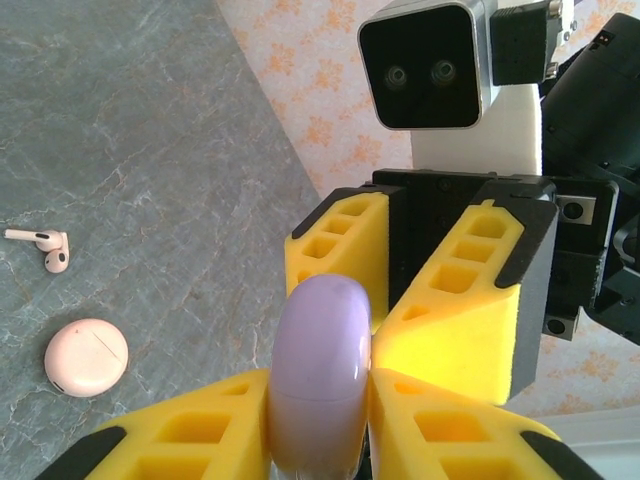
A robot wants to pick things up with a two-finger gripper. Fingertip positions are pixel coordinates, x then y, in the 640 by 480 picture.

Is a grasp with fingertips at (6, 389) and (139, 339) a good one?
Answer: Yes

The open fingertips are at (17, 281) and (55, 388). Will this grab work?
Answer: No

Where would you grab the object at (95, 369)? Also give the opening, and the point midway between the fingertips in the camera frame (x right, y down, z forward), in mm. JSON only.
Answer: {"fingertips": [[63, 310], [103, 409]], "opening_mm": 71, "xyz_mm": [-154, 79, 259]}

